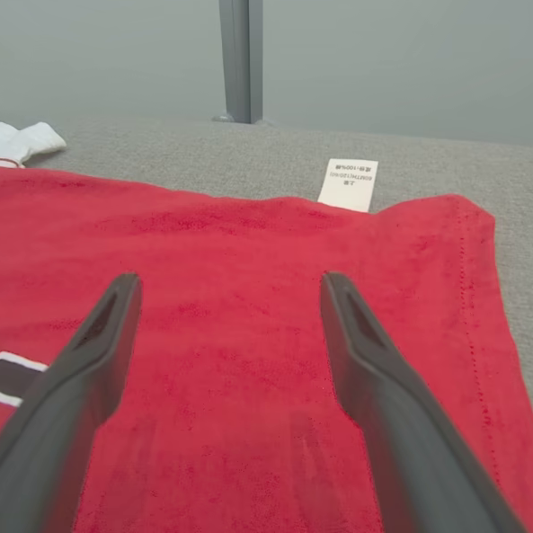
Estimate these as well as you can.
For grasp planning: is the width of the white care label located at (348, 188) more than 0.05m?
Nope.
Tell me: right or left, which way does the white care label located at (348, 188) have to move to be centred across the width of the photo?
Left.
